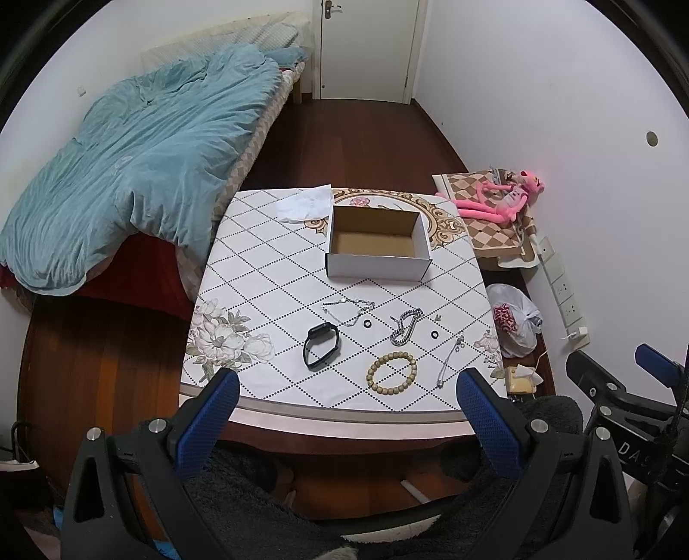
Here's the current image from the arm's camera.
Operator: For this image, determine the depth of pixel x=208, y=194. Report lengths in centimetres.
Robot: 48.9
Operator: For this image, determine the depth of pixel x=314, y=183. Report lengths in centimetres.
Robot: 130.7
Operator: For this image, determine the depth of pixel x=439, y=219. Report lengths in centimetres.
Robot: 58.6
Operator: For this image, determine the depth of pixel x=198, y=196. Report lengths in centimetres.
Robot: 46.1
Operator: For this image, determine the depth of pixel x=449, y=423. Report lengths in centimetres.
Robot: 36.4
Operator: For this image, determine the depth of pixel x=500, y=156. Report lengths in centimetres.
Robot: 100.8
